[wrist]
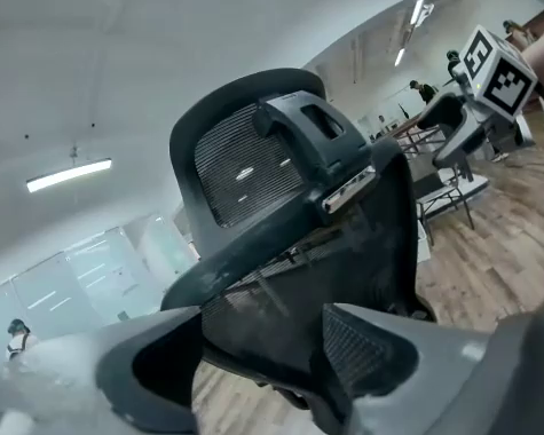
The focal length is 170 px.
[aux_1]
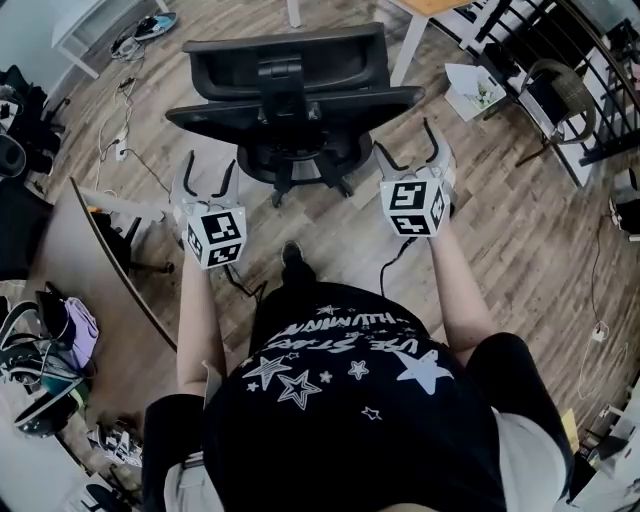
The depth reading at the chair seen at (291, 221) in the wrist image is 0.17 m.
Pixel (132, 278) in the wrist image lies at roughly 2.33 m from the camera.
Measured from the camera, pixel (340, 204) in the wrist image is 0.17 m away.
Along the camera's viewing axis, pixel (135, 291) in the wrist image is 2.29 m out.
